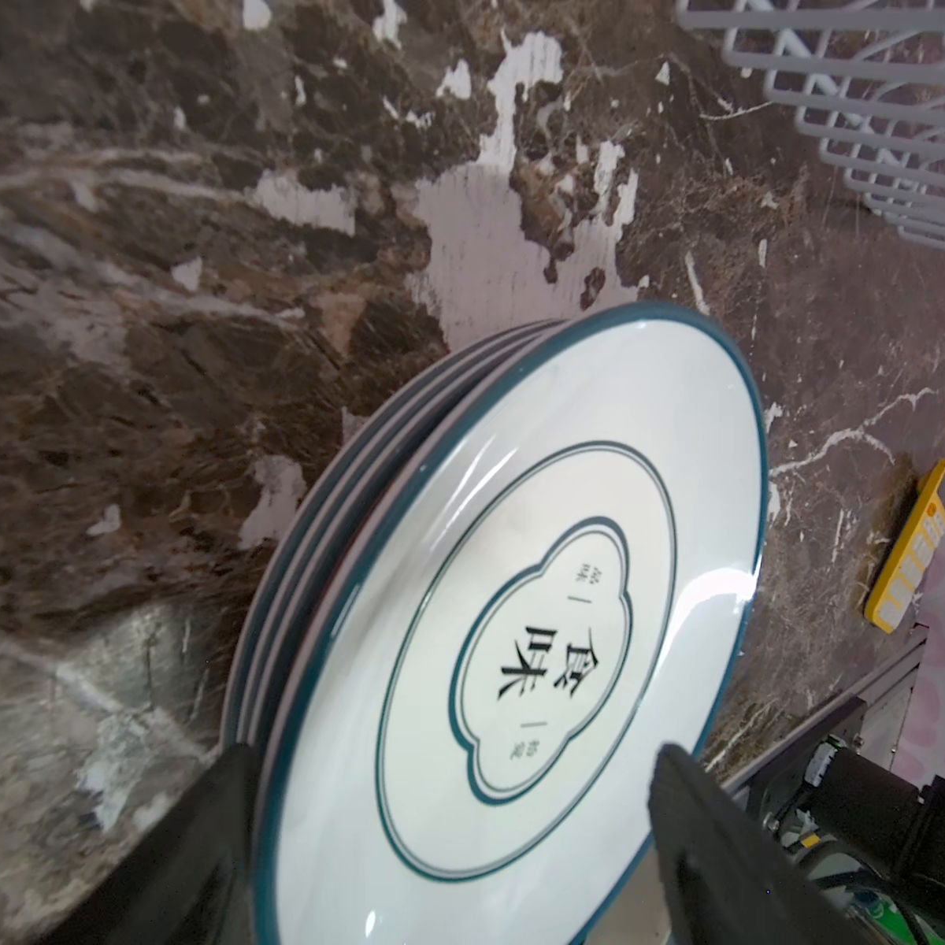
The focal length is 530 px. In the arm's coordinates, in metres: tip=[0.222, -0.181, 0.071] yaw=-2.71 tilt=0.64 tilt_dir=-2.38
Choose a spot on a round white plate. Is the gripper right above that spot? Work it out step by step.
Round white plate: at (520, 644)
Spot straight below the gripper: (375, 694)
Error right in the picture ≈ 0.051 m
Error up in the picture ≈ -0.013 m (measured parallel to the ground, though from here the point appears above the landing spot)
Picture right, in the arm's axes = (cos(yaw), sin(yaw)) = (cos(-2.71), sin(-2.71)) = (-0.908, -0.418)
Picture up, in the arm's axes = (-sin(yaw), cos(yaw)) = (0.418, -0.908)
Move = error right · picture right + error up · picture up = 0.051 · (-0.908, -0.418) + (-0.013) · (0.418, -0.908) = (-0.052, -0.010) m
New position = tip + move = (0.222, -0.181) + (-0.052, -0.010) = (0.170, -0.191) m
Length of the move = √((-0.052)² + (-0.010)²) = 0.053 m
Lined up (within 0.02 m)? 0.053 ≥ 0.02, so no
